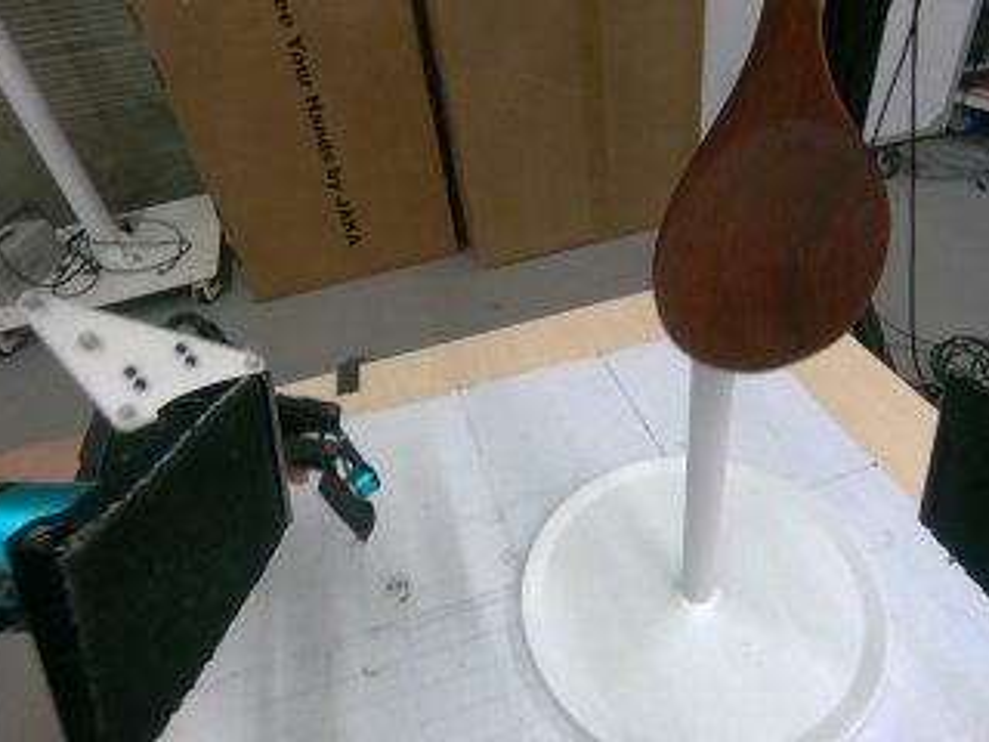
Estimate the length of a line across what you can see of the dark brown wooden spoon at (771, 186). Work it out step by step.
Physical span ≈ 6.2 cm
Edge pixels: (698, 151), (885, 241)
Apparent span = √((885 − 698)² + (241 − 151)²) = 208 px
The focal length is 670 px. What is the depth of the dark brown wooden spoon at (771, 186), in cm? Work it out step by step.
Distance from the camera = focal length × physical span ÷ apparent span = 670 × 6.2 ÷ 208 = 20.0 cm
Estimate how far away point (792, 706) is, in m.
0.339
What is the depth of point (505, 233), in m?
1.919
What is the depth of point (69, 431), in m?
1.609
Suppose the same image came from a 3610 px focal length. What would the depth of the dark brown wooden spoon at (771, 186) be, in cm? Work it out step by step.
Distance from the camera = focal length × physical span ÷ apparent span = 3610 × 6.2 ÷ 208 = 107.6 cm
